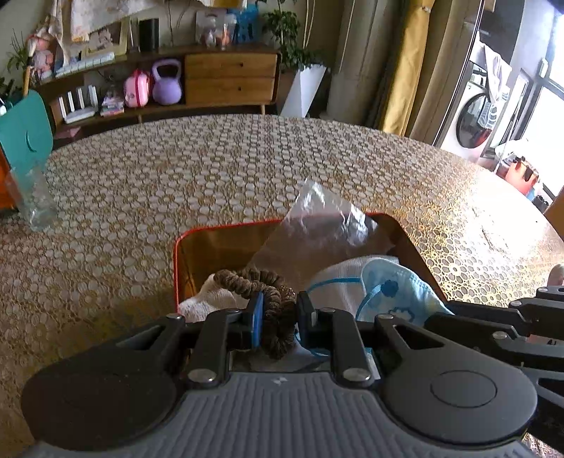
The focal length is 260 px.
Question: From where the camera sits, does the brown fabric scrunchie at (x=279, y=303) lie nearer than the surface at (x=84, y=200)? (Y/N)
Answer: Y

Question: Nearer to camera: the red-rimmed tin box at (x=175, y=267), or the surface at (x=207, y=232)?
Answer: Closer: the red-rimmed tin box at (x=175, y=267)

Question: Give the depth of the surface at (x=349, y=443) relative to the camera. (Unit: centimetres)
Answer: 3.7 centimetres or so.

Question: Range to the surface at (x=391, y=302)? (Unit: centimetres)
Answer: Roughly 14.2 centimetres.

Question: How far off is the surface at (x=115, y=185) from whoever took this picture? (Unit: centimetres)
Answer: It's roughly 29.4 centimetres from the lens.

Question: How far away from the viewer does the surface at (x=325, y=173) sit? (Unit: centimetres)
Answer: Roughly 36.0 centimetres.

